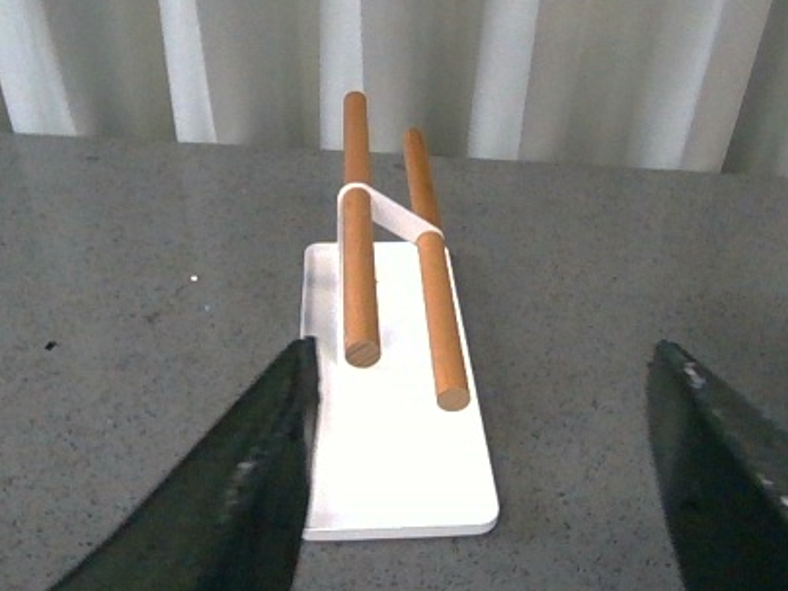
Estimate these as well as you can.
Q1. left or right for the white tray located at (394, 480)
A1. Left, no doubt.

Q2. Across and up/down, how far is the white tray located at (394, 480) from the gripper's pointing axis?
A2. The gripper should go 1.4 cm left and 25.9 cm down.

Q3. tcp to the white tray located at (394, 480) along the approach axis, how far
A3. Something like 20.4 cm.

